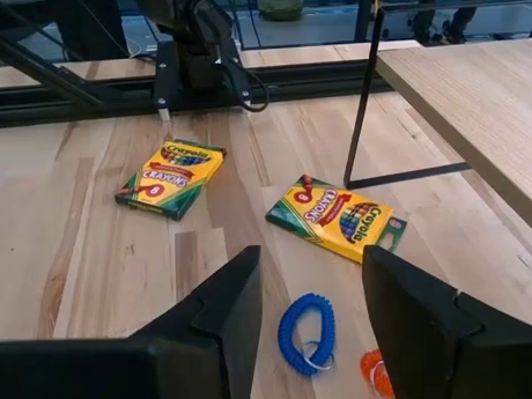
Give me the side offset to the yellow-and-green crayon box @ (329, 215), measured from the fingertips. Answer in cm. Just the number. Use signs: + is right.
+3.2
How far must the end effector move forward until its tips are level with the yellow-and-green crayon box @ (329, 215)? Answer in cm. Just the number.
22.4
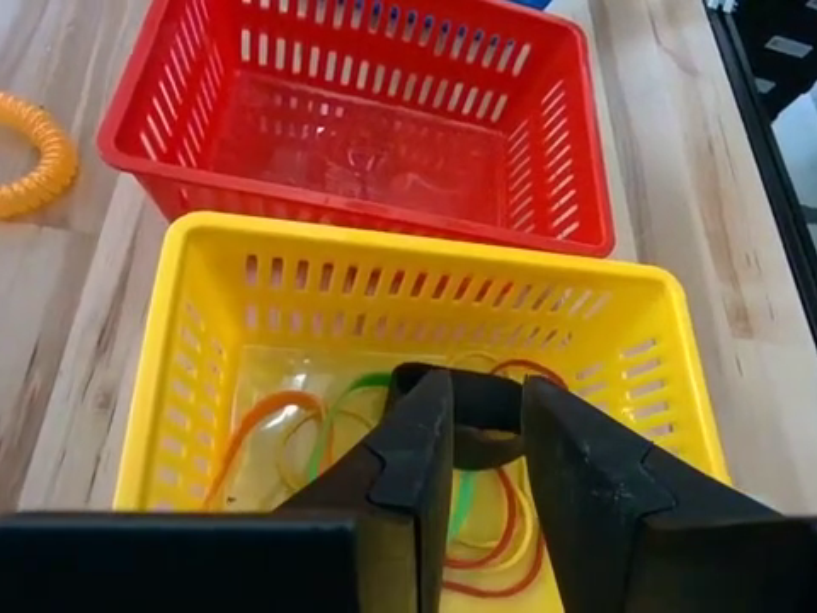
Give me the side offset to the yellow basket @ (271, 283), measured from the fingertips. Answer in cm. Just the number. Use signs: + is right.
-5.9
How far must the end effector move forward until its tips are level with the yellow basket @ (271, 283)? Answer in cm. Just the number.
6.0
